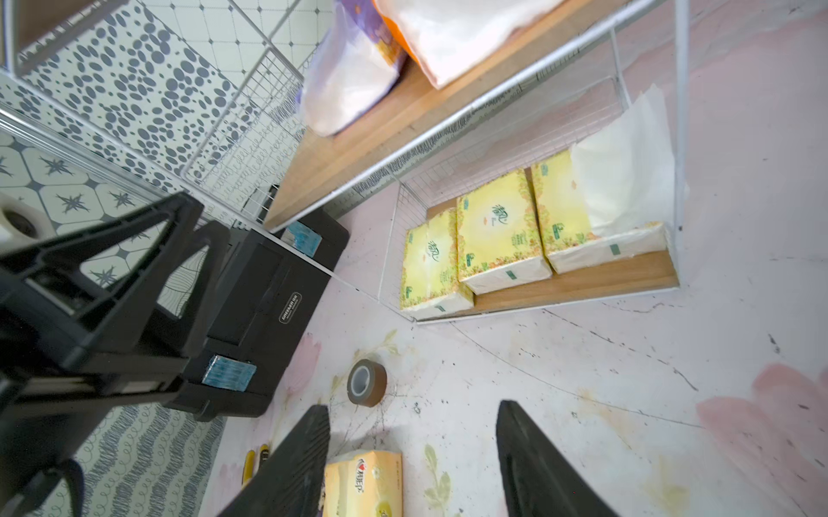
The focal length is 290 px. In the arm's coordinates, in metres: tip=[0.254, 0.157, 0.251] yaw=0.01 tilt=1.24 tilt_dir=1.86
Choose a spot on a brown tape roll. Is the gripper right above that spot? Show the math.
Brown tape roll: at (369, 378)
Going straight down, the gripper lands at: (591, 473)
Offset right in the image ≈ -0.240 m
Offset up in the image ≈ 0.107 m
Image right, in the arm's axes = (cos(yaw), sin(yaw)) = (cos(0.01), sin(0.01)) = (1.000, 0.010)
Image up, in the arm's axes = (-sin(yaw), cos(yaw)) = (-0.010, 1.000)
Move = offset right · image right + offset up · image up = -0.240 · (1.000, 0.010) + 0.107 · (-0.010, 1.000) = (-0.241, 0.105) m
New position = tip + move = (0.254, 0.157) + (-0.241, 0.105) = (0.013, 0.262) m
Length of the move = √((-0.241)² + 0.105²) = 0.263 m
Lined up (within 0.02 m)? 0.263 ≥ 0.02, so no
